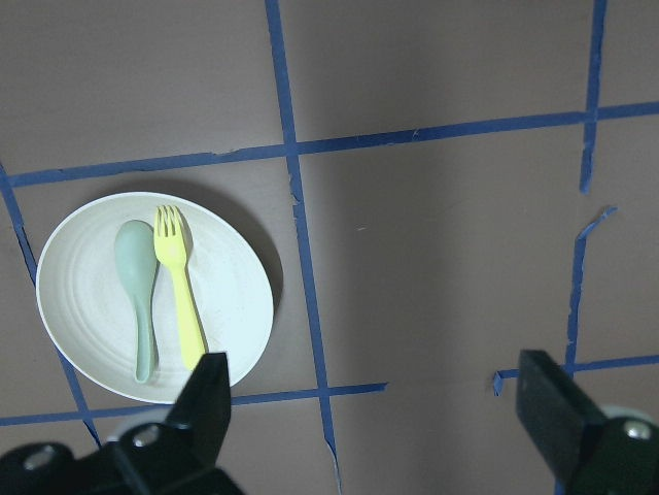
Prompt: With sorted(objs, key=lambda o: -o.x), would the plate at pixel (85, 309) appear before or after a detection at the image's centre column?
Response: After

Prompt: Trimming one side off the image so that the fork at pixel (168, 232) stays in, which side goes, the left or right?
Response: Right

Prompt: Which half of the photo should I crop off to remove the part of the plate at pixel (85, 309), right or left?
Response: Left

